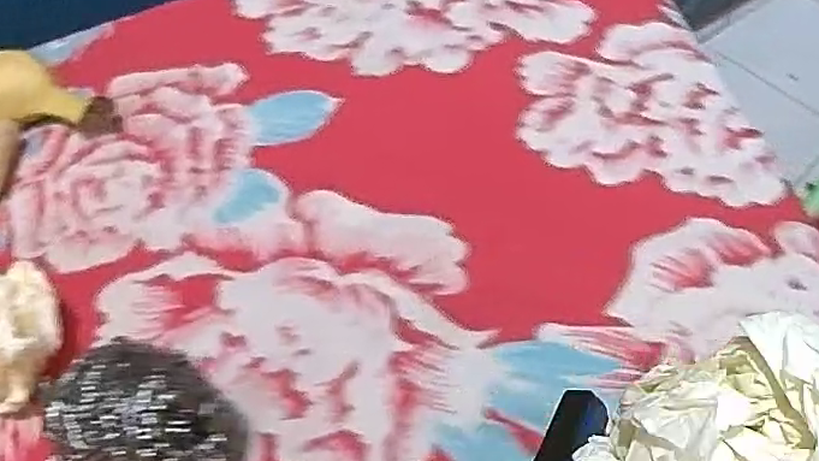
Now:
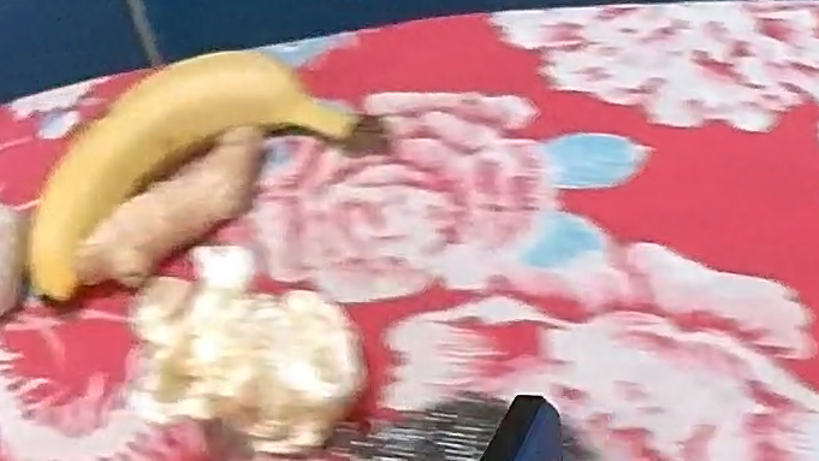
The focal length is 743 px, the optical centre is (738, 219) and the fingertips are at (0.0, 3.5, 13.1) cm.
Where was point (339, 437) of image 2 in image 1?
[41, 392]
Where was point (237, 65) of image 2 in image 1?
out of view
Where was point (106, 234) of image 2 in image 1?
out of view
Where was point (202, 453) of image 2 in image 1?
out of view
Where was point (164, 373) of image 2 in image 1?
out of view
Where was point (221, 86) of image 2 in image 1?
out of view
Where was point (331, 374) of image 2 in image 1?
[28, 332]
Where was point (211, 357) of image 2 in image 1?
out of view
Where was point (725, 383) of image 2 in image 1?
[375, 322]
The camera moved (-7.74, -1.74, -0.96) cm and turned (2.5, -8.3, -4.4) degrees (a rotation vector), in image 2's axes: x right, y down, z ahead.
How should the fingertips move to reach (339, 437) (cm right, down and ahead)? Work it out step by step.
Match in image 1: (41, 392)
Lens distortion: too large to triangulate
Depth by eye ≈ 17.7 cm
Right of the camera ≈ -11.0 cm
Down from the camera ≈ 6.0 cm
Offset = (right, down, depth) − fingertips = (-11.0, 6.0, 17.7) − (0.0, 3.5, 13.1) = (-11.0, 2.5, 4.6) cm
Between the fingers? no
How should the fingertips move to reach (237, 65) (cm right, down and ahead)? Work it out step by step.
Match in image 1: out of view, so can't triangulate
Depth by eye ≈ 24.9 cm
Right of the camera ≈ -20.5 cm
Down from the camera ≈ -6.3 cm
Offset = (right, down, depth) − fingertips = (-20.5, -6.3, 24.9) − (0.0, 3.5, 13.1) = (-20.5, -9.8, 11.8) cm
Between the fingers? no
